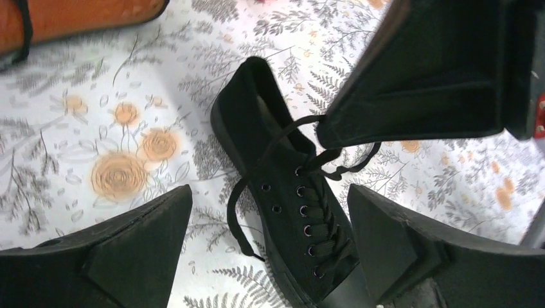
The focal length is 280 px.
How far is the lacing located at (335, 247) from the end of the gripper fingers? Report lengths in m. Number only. 0.111
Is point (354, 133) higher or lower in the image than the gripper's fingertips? higher
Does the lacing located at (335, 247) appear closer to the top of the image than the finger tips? no
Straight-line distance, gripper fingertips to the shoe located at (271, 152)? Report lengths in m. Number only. 0.076
